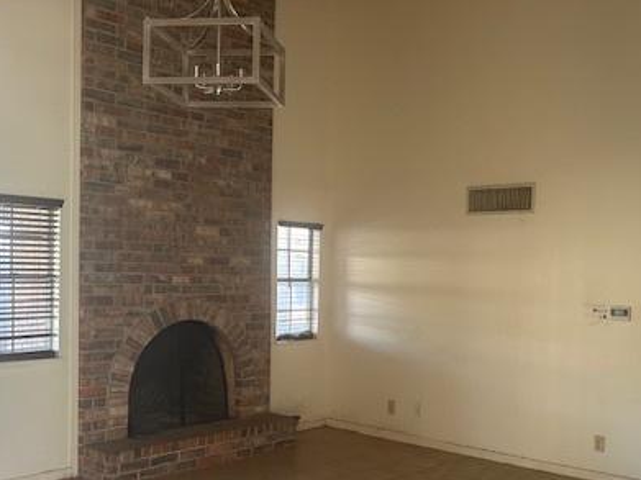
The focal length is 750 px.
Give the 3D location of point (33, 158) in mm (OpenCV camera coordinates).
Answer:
(-1974, -557, 5315)

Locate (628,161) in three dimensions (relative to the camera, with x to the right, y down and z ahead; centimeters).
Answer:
(223, -57, 539)

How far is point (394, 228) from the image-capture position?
6.89 meters

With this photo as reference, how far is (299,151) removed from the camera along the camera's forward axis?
23.5 ft

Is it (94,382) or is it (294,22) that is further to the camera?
(294,22)

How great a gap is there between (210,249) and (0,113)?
192 centimetres

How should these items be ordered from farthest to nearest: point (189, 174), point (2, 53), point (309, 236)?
point (309, 236) > point (189, 174) > point (2, 53)

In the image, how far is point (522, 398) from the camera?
19.3 ft

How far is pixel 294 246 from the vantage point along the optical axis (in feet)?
23.6

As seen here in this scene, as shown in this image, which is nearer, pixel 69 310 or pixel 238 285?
pixel 69 310

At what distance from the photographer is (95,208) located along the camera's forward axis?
18.3 ft

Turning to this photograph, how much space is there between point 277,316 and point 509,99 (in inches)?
111

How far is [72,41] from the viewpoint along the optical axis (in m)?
5.55

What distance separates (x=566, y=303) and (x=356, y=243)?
2.23 meters

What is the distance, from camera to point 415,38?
6804 millimetres

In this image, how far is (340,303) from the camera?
24.1ft

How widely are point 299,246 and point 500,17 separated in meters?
2.72

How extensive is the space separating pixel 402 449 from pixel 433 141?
8.91ft

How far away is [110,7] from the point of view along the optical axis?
18.8ft

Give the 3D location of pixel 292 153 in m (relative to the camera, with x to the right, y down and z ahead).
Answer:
(-0.26, -0.81, 7.11)

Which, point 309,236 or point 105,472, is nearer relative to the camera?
point 105,472

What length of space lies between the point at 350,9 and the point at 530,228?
114 inches

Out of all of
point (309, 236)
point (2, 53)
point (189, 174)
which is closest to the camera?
point (2, 53)
